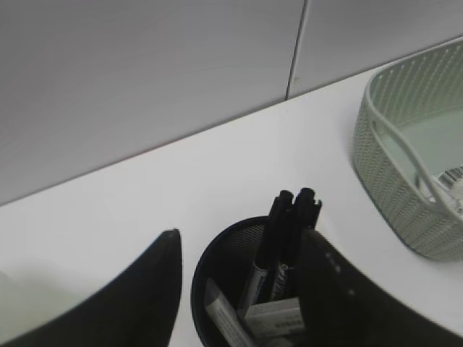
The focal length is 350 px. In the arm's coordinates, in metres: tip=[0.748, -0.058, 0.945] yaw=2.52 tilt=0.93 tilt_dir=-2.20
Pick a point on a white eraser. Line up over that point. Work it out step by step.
White eraser: at (273, 314)
Going straight down, the gripper lands at: (236, 311)
Gap right in the image ≈ 0.019 m
Gap up in the image ≈ -0.002 m
Image right, in the arm's axes = (cos(yaw), sin(yaw)) = (cos(2.52), sin(2.52)) = (-0.813, 0.582)
Image up, in the arm's axes = (-sin(yaw), cos(yaw)) = (-0.582, -0.813)
Move = gap right * image right + gap up * image up = 0.019 * (-0.813, 0.582) + (-0.002) * (-0.582, -0.813) = (-0.014, 0.013) m
New position = tip + move = (0.748, -0.058) + (-0.014, 0.013) = (0.734, -0.045) m
Length of the move = sqrt((-0.014)^2 + 0.013^2) = 0.019 m
Lined up before moving (within 0.02 m)? 0.019 < 0.02, so yes
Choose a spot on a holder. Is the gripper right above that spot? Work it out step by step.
Holder: at (218, 268)
Going straight down, the gripper lands at: (236, 311)
Gap right in the image ≈ -0.010 m
Gap up in the image ≈ 0.020 m
Image right, in the arm's axes = (cos(yaw), sin(yaw)) = (cos(2.52), sin(2.52)) = (-0.813, 0.582)
Image up, in the arm's axes = (-sin(yaw), cos(yaw)) = (-0.582, -0.813)
Move = gap right * image right + gap up * image up = -0.010 * (-0.813, 0.582) + 0.020 * (-0.582, -0.813) = (-0.004, -0.022) m
New position = tip + move = (0.748, -0.058) + (-0.004, -0.022) = (0.744, -0.080) m
Length of the move = sqrt((-0.004)^2 + (-0.022)^2) = 0.022 m
Lined up (within 0.02 m)? 0.022 >= 0.02, so no
